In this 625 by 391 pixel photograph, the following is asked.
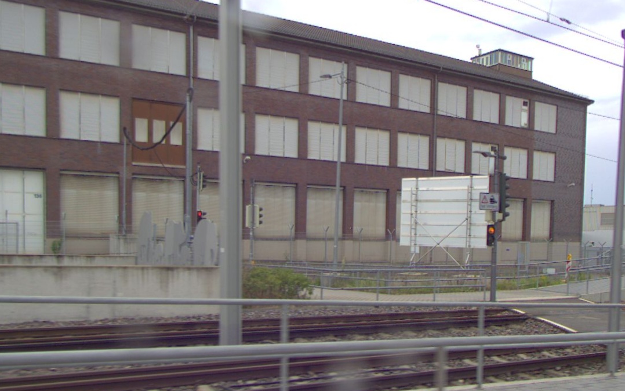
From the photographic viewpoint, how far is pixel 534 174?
5467 centimetres

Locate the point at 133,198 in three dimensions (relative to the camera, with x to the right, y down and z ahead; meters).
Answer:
(-11.11, 0.22, 35.31)

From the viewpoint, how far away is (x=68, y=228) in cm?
3337

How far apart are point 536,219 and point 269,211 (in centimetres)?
2880

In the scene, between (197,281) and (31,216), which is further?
(31,216)

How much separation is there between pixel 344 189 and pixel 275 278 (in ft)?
95.1

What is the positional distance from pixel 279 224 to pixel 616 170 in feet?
109

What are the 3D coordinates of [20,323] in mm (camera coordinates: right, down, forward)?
(-5660, 2383, 10769)

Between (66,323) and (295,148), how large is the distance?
103 feet

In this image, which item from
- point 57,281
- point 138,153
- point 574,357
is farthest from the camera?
point 138,153

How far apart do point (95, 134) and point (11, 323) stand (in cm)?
2518

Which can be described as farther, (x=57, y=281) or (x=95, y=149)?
(x=95, y=149)

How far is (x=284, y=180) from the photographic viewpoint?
40592 millimetres

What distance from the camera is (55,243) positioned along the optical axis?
32414mm

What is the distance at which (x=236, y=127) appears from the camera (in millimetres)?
9097

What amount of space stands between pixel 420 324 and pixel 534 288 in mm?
9745

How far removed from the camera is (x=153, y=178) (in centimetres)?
3598

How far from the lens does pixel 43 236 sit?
32.6 m

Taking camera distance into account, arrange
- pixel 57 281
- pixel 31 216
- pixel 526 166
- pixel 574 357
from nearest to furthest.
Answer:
pixel 574 357
pixel 57 281
pixel 31 216
pixel 526 166

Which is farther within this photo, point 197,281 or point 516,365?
point 197,281

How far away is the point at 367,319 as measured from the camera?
12.1 m

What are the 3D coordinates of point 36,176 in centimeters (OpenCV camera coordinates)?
(-1585, -104, 3271)

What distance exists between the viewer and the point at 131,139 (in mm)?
35151
